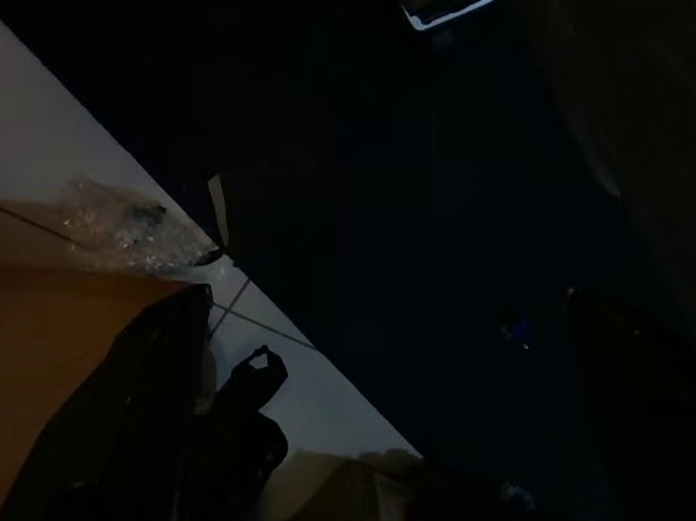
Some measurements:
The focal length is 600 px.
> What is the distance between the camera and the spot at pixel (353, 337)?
The spot at pixel (353, 337) sits about 86.6 centimeters away.
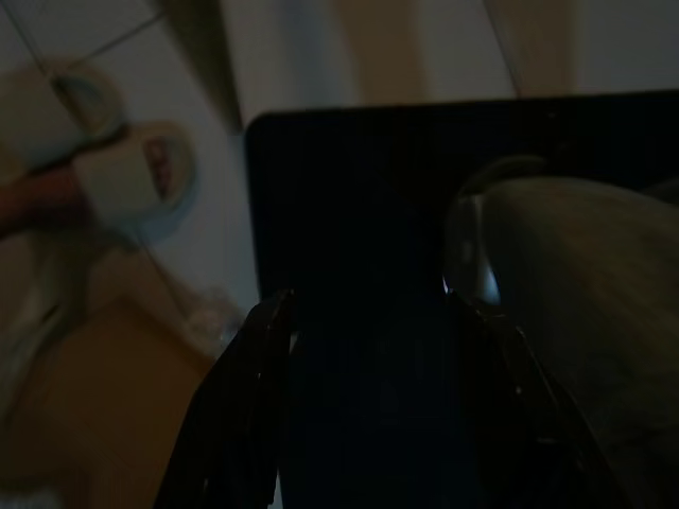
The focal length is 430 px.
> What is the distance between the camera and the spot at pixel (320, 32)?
The spot at pixel (320, 32) sits about 68.9 centimeters away.
